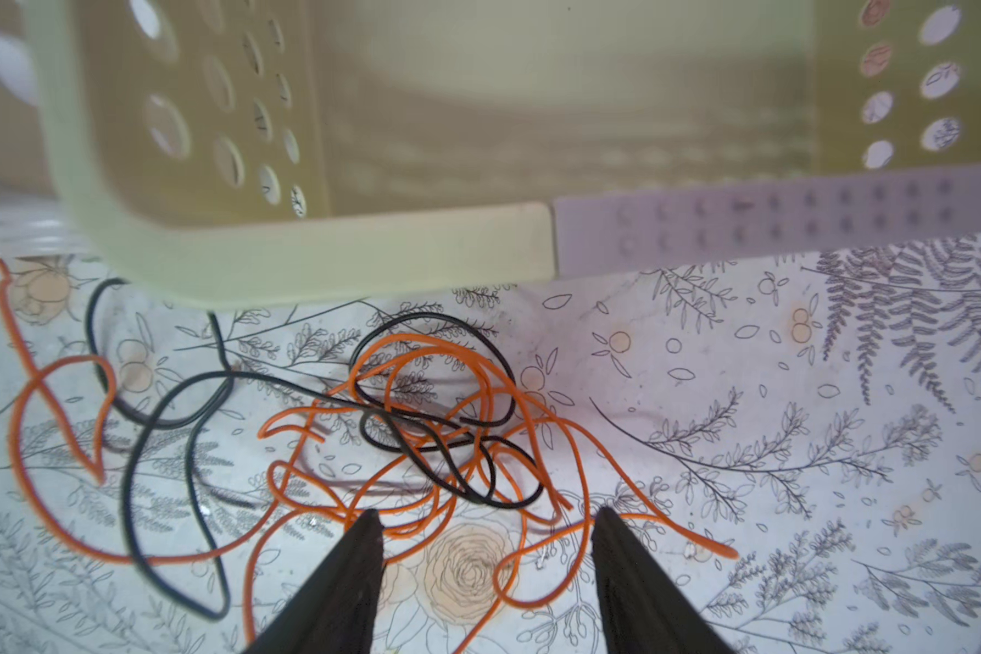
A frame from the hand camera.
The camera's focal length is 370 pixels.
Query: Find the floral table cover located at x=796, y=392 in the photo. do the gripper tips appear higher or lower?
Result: lower
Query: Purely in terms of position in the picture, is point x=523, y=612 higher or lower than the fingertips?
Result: lower
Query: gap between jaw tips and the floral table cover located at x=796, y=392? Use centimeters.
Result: 14.4
